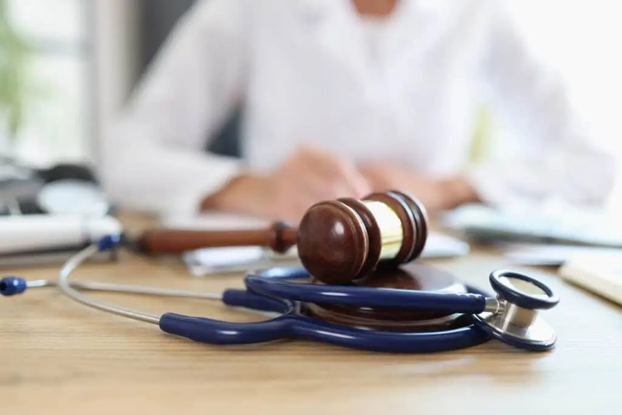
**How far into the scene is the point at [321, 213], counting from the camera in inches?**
19.9 inches

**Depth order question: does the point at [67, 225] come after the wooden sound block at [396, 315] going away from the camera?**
yes

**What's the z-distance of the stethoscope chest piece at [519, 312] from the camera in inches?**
18.8 inches

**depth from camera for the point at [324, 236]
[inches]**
19.6 inches

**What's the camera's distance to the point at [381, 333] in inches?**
18.2 inches

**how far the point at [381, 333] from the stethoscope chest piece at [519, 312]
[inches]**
3.1 inches

